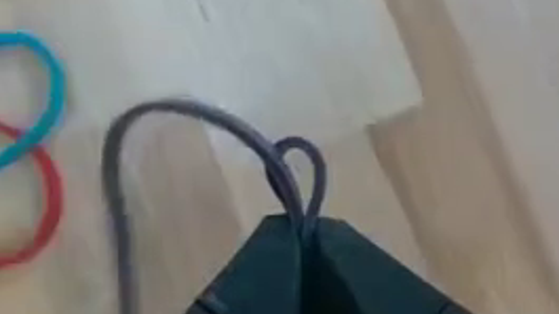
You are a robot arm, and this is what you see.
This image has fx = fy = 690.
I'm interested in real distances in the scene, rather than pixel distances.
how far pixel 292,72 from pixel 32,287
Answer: approximately 7.0 cm
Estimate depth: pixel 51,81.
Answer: approximately 14.0 cm
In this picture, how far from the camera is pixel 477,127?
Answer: approximately 13.9 cm
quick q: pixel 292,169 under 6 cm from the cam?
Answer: no
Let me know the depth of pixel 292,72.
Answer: approximately 14.0 cm
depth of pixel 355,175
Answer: approximately 14.0 cm
